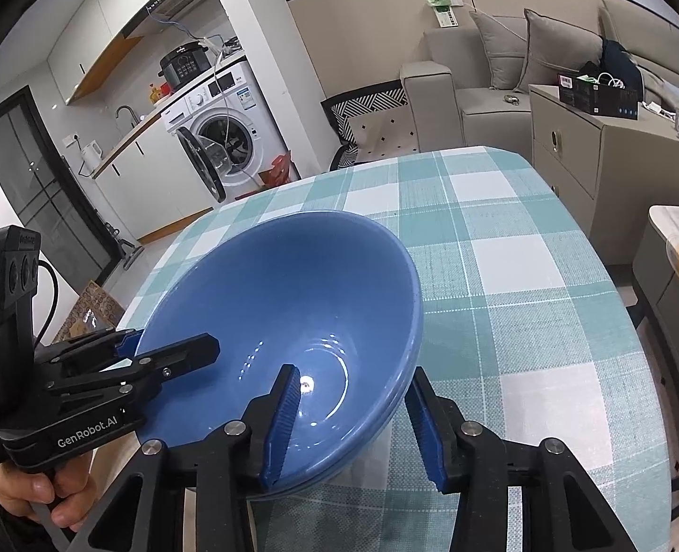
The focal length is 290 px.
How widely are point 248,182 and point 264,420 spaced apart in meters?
1.609

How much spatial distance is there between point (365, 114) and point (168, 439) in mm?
1908

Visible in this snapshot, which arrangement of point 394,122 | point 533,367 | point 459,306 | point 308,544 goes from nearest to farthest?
1. point 308,544
2. point 533,367
3. point 459,306
4. point 394,122

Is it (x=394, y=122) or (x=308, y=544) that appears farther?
(x=394, y=122)

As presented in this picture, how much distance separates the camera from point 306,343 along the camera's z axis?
195 millimetres

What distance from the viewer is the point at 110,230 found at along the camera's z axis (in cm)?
192.5

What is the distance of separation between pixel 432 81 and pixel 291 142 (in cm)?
78.0

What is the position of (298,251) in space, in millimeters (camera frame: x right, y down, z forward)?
(-28, -17, 196)

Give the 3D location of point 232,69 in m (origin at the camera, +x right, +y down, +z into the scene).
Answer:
(-0.516, -1.001, 1.059)

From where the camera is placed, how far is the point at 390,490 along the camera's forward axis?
0.136m

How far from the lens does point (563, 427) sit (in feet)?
0.393

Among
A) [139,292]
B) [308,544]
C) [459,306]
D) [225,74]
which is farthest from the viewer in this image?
[225,74]

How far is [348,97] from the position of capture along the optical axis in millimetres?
1566

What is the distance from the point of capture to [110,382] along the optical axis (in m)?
0.099

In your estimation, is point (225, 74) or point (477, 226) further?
point (225, 74)

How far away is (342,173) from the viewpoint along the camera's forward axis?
0.483 metres

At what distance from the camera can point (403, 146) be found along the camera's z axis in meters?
1.669

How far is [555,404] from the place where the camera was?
13.3cm

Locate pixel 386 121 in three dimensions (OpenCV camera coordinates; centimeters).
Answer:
(28.6, -99.8, 165.0)

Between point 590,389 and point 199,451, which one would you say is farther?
point 590,389

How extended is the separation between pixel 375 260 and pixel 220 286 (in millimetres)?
113

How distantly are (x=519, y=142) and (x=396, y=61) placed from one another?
96.5cm

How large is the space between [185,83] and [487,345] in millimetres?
1799
